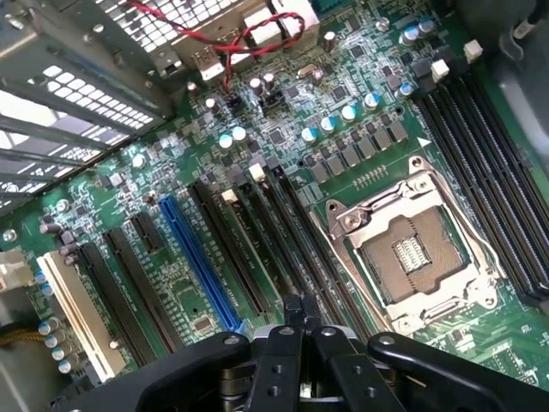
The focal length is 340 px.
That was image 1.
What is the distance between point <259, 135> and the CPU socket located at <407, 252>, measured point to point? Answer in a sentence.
The distance of point <259, 135> from the CPU socket located at <407, 252> is about 11.4 cm.

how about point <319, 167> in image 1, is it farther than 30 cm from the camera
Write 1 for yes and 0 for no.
0

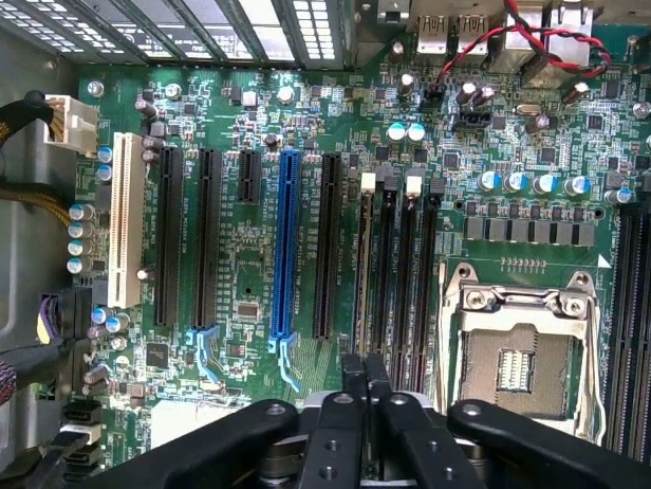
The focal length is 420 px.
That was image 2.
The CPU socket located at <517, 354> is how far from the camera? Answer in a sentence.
By my estimate, the CPU socket located at <517, 354> is 20.0 cm from the camera.

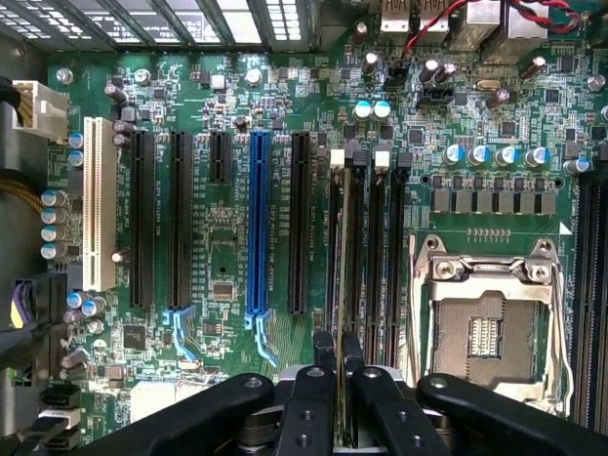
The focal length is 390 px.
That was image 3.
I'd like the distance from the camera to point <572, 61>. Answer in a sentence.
The distance from the camera to point <572, 61> is 18.9 cm.

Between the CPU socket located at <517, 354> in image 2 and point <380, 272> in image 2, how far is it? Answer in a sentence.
As the crow flies, point <380, 272> in image 2 to the CPU socket located at <517, 354> in image 2 is 7.8 cm.

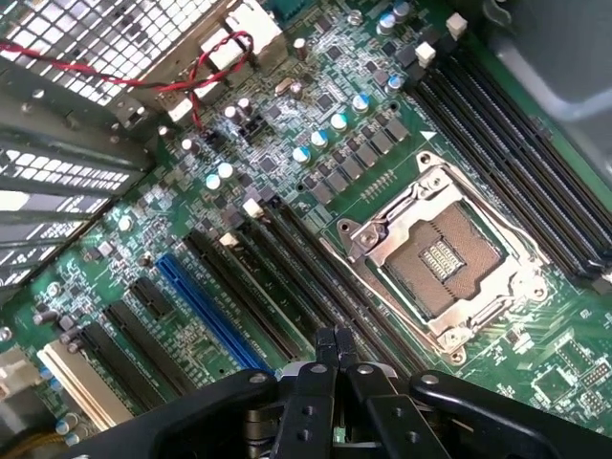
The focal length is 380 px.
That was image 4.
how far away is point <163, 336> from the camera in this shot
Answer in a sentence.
Measured from the camera, point <163, 336> is 21.5 cm away.

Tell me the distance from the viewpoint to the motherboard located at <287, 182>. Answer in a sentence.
The motherboard located at <287, 182> sits 20.7 cm from the camera.

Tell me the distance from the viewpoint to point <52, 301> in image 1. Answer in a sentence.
In camera coordinates, point <52, 301> in image 1 has a depth of 21.3 cm.

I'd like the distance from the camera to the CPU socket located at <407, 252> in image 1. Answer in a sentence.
The CPU socket located at <407, 252> in image 1 lies at roughly 20.2 cm from the camera.

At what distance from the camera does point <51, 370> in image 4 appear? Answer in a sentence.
Measured from the camera, point <51, 370> in image 4 is 20.3 cm away.

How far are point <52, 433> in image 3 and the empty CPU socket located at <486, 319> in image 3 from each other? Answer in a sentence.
The 3D distance between point <52, 433> in image 3 and the empty CPU socket located at <486, 319> in image 3 comes to 22.5 cm.

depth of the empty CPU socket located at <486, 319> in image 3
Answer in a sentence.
The camera sees the empty CPU socket located at <486, 319> in image 3 at a depth of 19.1 cm.

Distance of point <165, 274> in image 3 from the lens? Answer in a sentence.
Seen from the camera, point <165, 274> in image 3 lies at a depth of 20.1 cm.

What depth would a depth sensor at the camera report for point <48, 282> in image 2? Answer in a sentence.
From the lens, point <48, 282> in image 2 is about 20.9 cm away.

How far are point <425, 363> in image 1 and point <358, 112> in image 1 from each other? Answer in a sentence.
The 3D distance between point <425, 363> in image 1 and point <358, 112> in image 1 comes to 15.0 cm.

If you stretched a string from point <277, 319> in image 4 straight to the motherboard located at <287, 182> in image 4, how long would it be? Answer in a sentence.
Point <277, 319> in image 4 and the motherboard located at <287, 182> in image 4 sit about 7.6 cm from each other.

